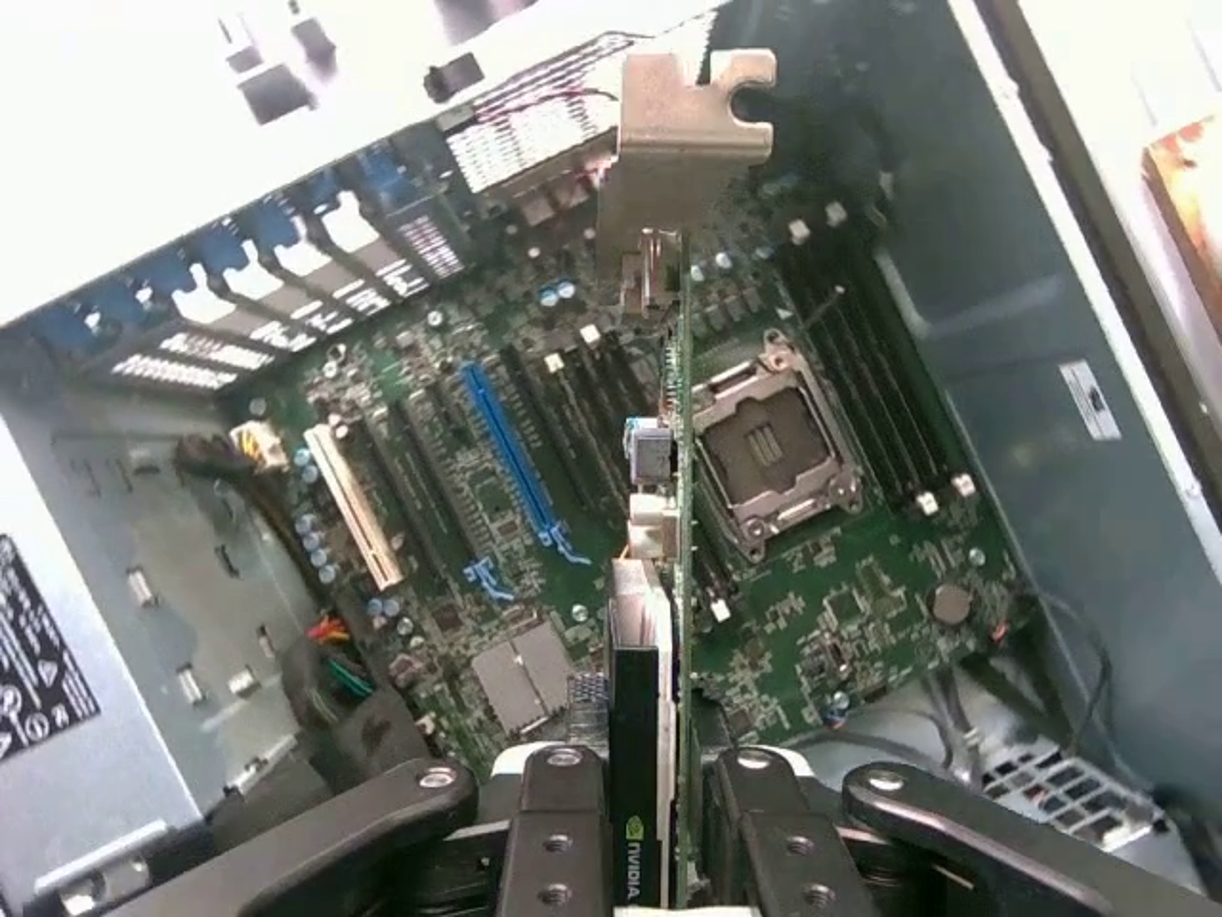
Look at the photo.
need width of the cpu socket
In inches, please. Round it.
3

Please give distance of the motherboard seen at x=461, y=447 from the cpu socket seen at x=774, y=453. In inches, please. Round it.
6

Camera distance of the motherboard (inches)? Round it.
15

